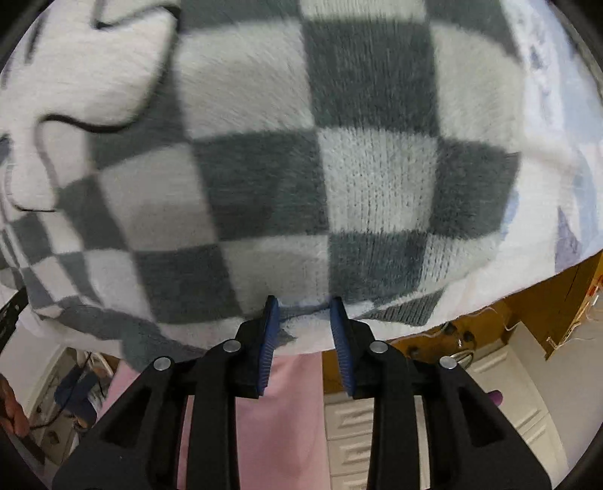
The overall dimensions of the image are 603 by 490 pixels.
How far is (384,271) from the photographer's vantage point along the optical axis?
0.381ft

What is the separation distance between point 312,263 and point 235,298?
48 millimetres

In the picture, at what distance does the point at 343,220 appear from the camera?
0.108 m

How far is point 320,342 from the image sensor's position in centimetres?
14.2

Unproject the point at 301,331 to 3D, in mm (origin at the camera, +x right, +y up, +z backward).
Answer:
(1, -52, -137)

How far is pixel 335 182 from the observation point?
0.100 metres

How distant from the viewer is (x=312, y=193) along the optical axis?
10.2cm

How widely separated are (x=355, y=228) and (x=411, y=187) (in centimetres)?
3.3

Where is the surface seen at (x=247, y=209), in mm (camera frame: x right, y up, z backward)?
(-24, 17, -103)

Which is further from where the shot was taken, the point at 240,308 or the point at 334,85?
the point at 240,308

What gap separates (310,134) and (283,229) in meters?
0.045

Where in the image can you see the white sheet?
[547,158]

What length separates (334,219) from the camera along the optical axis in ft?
0.354

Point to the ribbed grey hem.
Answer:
(407, 311)

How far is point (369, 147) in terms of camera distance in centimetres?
9.2

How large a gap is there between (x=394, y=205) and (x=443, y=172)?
31 mm

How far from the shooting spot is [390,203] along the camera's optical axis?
102mm

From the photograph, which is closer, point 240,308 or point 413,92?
point 413,92
